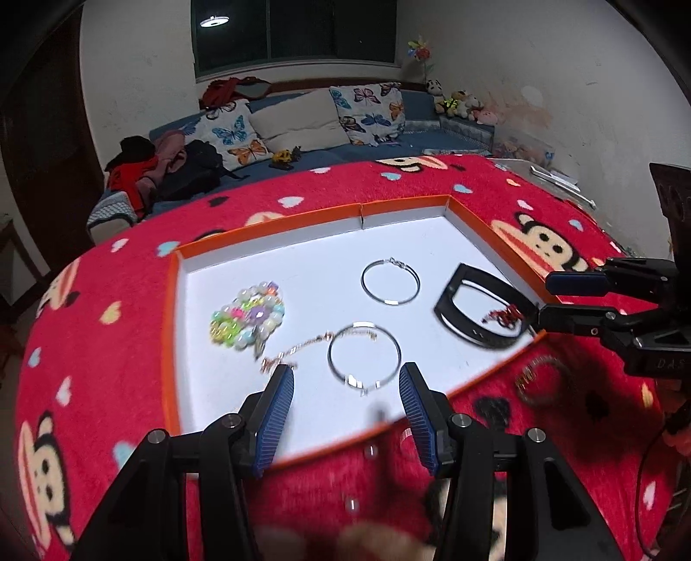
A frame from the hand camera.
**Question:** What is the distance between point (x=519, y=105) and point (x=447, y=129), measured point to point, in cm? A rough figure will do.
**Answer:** 68 cm

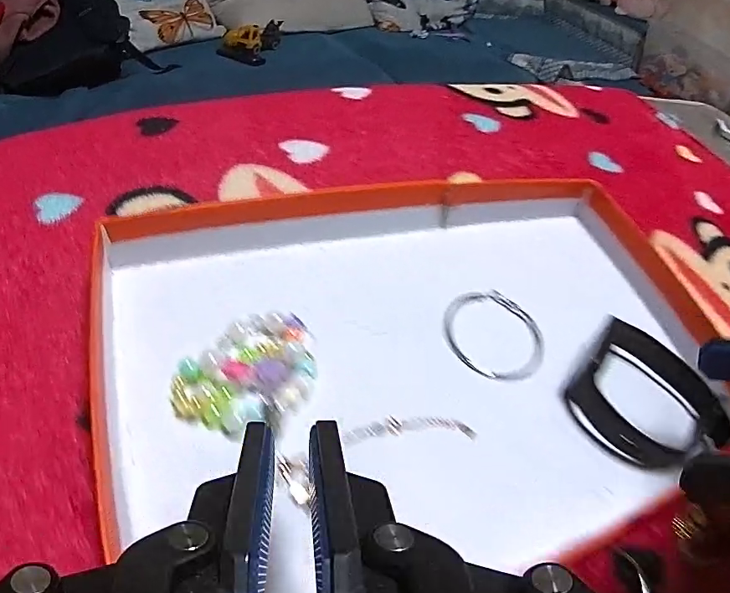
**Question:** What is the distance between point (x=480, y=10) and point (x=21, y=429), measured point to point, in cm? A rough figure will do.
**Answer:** 220 cm

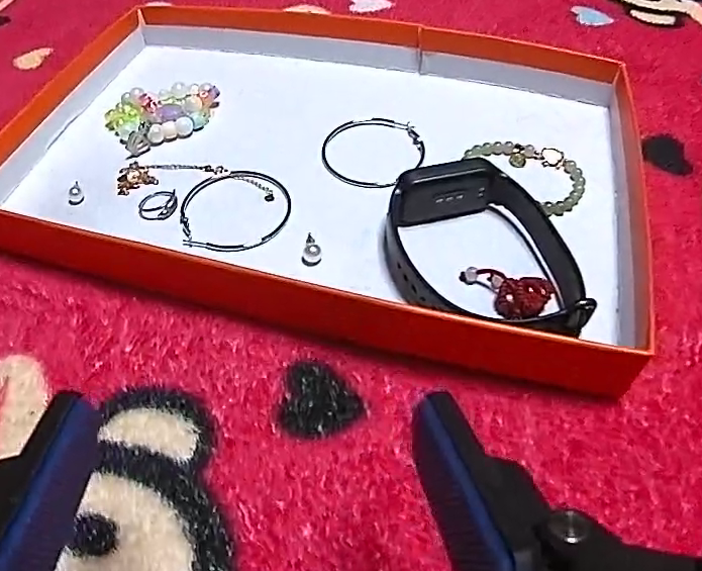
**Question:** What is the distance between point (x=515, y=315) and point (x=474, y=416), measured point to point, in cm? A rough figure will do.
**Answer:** 4 cm

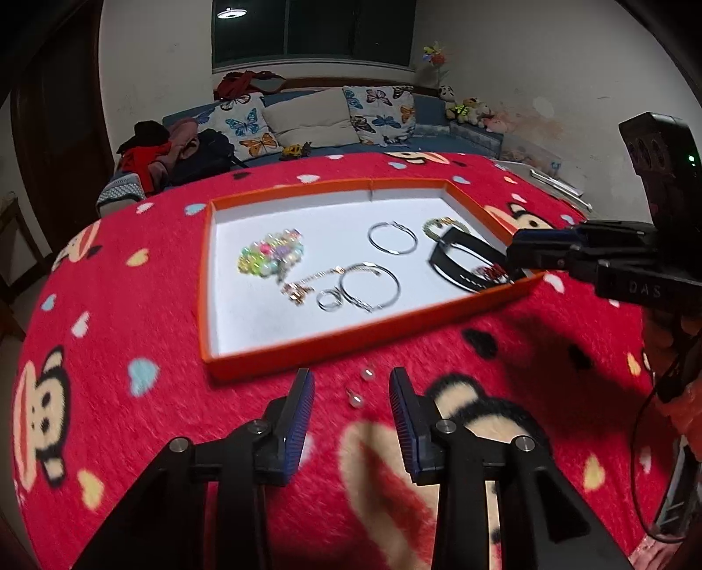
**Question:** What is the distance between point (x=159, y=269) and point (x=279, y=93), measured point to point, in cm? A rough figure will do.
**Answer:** 177 cm

